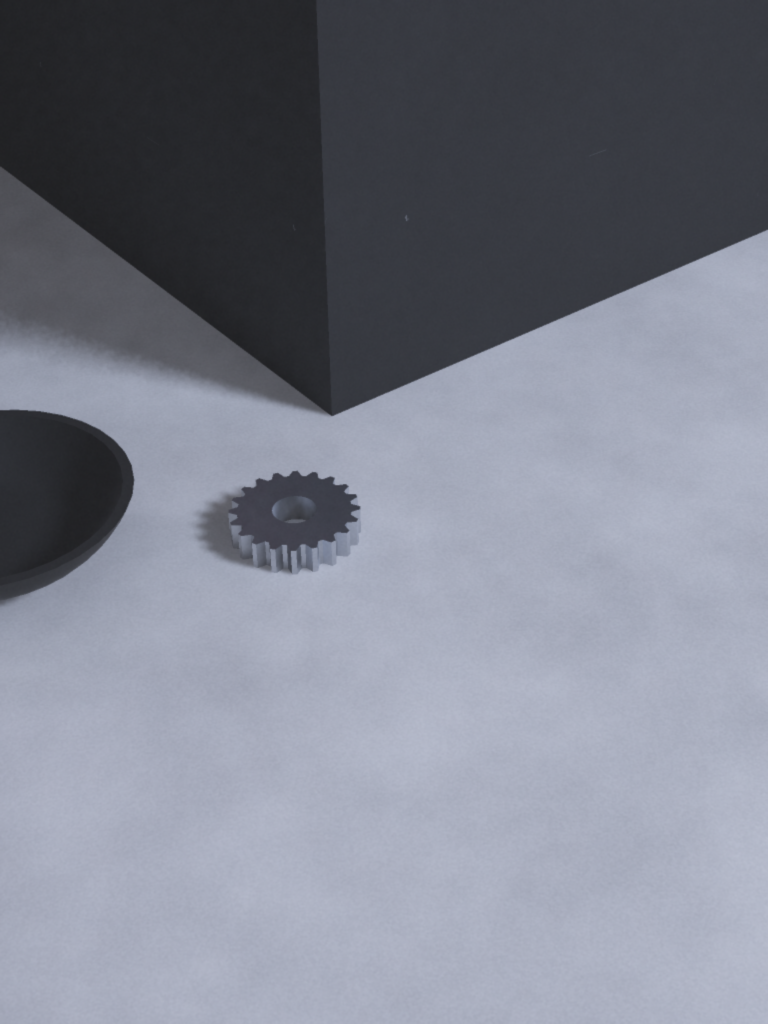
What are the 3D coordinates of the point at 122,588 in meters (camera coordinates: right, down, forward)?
(-0.068, 0.020, 0.423)

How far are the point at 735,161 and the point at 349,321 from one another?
6.34 inches

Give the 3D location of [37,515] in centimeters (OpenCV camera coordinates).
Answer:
(-9.4, 0.1, 44.1)

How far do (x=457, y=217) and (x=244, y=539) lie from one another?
0.397 ft

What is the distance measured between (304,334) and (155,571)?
0.093 meters

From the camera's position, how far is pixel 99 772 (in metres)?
0.371

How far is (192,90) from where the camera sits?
478 mm

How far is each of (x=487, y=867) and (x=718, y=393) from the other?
0.656 feet

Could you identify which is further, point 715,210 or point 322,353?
point 715,210

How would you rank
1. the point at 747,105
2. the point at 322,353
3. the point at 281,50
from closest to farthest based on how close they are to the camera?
the point at 281,50 < the point at 322,353 < the point at 747,105

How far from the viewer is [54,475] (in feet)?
1.477

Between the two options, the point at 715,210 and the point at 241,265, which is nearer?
the point at 241,265

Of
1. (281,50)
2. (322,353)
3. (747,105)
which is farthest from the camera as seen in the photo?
(747,105)

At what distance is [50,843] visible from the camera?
35.4 centimetres

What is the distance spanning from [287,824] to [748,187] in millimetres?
306

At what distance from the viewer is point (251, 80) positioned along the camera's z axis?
17.66 inches

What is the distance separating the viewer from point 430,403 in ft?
1.607

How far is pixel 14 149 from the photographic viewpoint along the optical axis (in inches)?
23.85

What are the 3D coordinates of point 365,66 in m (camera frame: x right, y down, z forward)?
(-0.005, -0.118, 0.428)

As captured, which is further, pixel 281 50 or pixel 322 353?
pixel 322 353

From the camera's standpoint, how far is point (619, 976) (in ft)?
1.066

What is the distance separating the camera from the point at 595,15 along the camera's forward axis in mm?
471

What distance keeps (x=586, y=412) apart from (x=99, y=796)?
0.197m
